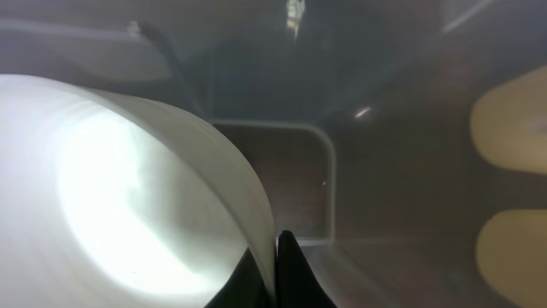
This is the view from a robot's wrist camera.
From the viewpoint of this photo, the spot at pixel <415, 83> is 0.184 m away.
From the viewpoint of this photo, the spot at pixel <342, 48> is 0.177 m away.
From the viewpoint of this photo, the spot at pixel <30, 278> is 0.107 m away.
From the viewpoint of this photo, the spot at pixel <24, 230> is 0.106 m away.
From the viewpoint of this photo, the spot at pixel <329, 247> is 0.168 m away.
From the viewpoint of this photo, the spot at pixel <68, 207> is 0.105 m away.
